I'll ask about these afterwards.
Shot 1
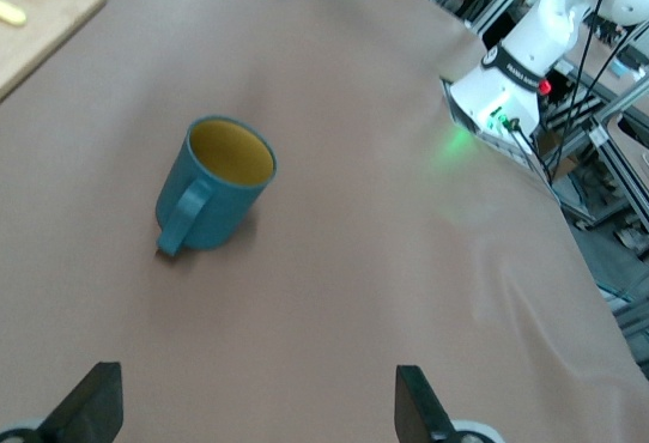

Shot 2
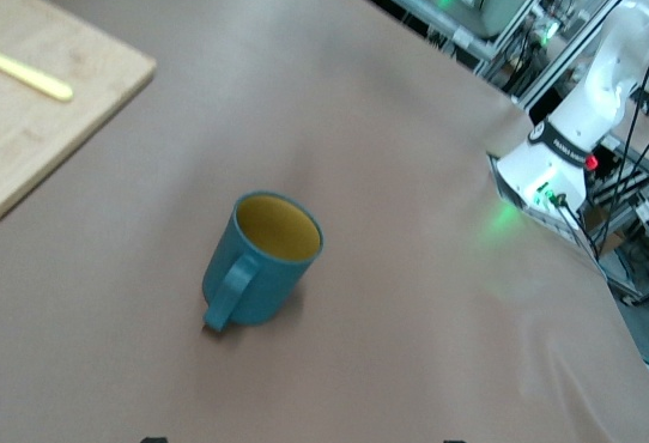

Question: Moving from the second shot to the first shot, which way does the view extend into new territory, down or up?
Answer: Down.

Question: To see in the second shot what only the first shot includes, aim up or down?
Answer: Down.

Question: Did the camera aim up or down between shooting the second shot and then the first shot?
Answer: Down.

